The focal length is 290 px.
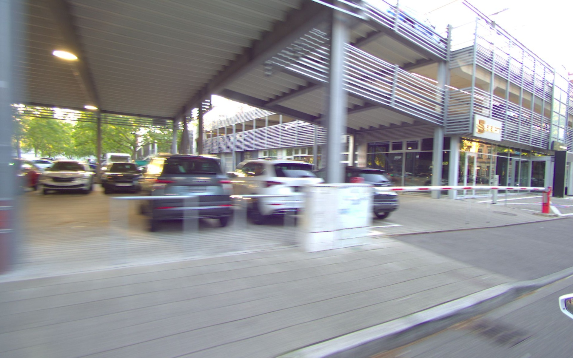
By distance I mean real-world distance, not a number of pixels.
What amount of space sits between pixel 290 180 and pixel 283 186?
0.19 meters

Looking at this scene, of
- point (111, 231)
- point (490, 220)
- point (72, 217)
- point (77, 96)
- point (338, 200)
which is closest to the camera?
point (338, 200)

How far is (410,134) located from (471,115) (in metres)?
3.39

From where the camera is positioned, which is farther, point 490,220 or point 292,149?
point 292,149

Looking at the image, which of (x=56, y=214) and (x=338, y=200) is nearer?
(x=338, y=200)

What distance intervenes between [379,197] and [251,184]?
338 cm

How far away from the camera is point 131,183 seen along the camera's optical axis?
14.0 meters

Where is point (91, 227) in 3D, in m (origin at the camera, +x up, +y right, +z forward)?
(-0.92, -4.12, 6.15)

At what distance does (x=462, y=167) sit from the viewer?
15899mm

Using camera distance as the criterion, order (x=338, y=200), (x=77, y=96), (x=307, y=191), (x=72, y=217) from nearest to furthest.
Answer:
(x=307, y=191), (x=338, y=200), (x=72, y=217), (x=77, y=96)

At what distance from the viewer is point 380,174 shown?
821 cm

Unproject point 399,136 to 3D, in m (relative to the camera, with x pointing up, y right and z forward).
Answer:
(2.61, 6.72, 17.81)

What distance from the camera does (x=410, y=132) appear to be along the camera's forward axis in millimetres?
17176

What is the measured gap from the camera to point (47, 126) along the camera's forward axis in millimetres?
35087

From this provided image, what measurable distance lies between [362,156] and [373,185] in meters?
13.6

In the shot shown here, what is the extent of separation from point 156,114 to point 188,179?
20.1 metres

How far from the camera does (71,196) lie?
1165 cm

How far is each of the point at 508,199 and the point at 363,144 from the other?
861 cm

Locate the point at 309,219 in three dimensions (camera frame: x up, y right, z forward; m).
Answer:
(-0.61, 0.34, 4.91)

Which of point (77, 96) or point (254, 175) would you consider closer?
point (254, 175)

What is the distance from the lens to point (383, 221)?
26.4 ft

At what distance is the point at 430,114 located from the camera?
1497cm

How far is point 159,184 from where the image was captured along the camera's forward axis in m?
5.72
